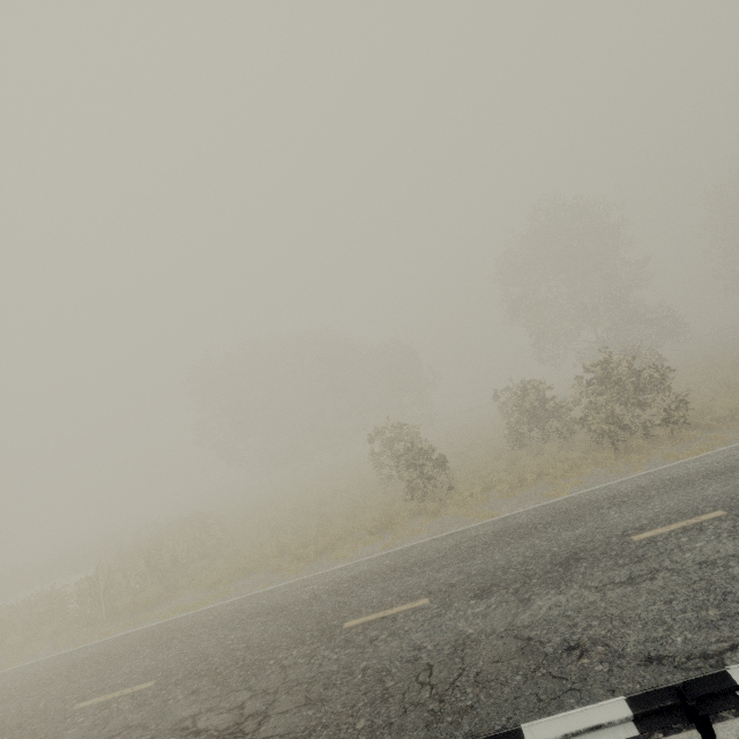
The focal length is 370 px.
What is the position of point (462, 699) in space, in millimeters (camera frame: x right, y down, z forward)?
(1203, 4266, 4781)

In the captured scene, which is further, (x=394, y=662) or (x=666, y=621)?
(x=394, y=662)

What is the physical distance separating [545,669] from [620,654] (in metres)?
0.94

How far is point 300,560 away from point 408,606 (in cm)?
706

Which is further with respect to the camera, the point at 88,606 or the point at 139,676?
the point at 88,606

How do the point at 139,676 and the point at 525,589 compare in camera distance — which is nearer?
the point at 525,589

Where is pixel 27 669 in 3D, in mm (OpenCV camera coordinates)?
(-10004, 8756, 10797)

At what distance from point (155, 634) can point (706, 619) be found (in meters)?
12.3

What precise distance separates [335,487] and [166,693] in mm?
17342

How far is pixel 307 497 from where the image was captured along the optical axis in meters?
25.2

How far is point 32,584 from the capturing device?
27.4 metres

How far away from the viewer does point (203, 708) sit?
6223 millimetres

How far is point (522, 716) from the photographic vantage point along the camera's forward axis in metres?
4.30

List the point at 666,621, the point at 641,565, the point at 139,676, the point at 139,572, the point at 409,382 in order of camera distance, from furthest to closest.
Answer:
the point at 409,382 > the point at 139,572 > the point at 139,676 > the point at 641,565 > the point at 666,621

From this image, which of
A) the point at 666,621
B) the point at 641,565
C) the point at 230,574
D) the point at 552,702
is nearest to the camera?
the point at 552,702

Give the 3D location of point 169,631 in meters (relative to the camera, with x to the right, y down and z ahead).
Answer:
(-5.49, 7.16, 10.12)

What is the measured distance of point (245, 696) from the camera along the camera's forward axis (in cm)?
617

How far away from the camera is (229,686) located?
21.6 ft

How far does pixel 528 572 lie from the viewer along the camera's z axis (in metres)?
7.11
